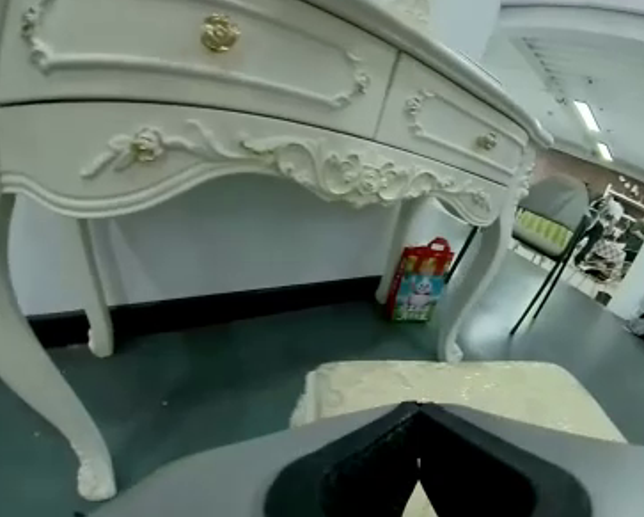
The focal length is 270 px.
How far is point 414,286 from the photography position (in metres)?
0.892

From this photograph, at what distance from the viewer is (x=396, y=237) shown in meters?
0.920

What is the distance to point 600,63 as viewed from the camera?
5.334 ft

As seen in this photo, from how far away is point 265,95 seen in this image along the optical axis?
0.816ft

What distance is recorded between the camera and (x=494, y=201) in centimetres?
45.5

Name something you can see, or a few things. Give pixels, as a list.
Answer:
- white dressing table (167,54)

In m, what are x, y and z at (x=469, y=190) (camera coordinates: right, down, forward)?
(0.255, -0.126, 0.418)

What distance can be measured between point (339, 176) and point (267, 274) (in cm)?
58.7

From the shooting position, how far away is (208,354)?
747 mm

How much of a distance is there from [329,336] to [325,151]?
0.685 meters

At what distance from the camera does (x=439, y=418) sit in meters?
0.080

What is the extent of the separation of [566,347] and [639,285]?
1326 millimetres

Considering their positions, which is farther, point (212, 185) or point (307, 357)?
point (307, 357)

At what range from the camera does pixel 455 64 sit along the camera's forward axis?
277 mm

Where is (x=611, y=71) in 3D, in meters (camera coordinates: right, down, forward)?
(3.244, -2.461, 1.603)

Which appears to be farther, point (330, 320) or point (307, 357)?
point (330, 320)

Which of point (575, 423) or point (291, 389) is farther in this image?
point (291, 389)

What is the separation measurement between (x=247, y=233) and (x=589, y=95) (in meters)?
4.897
